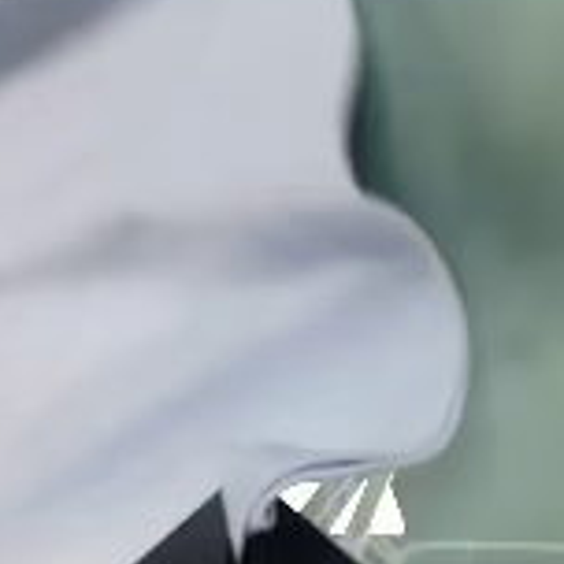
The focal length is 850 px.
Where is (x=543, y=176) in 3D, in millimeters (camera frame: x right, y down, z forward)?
(49, -20, 165)

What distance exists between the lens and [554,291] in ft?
0.568

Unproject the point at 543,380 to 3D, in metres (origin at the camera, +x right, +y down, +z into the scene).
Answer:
(0.055, 0.021, 0.182)

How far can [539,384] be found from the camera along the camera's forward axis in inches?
7.18

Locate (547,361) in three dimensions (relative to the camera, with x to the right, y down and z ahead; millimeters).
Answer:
(55, 17, 180)

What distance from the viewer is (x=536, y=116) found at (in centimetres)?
16.1

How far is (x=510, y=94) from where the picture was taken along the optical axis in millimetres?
161

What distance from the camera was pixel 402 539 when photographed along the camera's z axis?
0.704 ft

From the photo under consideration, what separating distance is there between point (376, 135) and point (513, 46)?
0.032 meters

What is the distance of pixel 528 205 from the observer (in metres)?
0.169

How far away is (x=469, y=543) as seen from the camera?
8.09 inches

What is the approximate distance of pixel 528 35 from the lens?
0.155 m

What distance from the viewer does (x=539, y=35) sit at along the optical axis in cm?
15.3
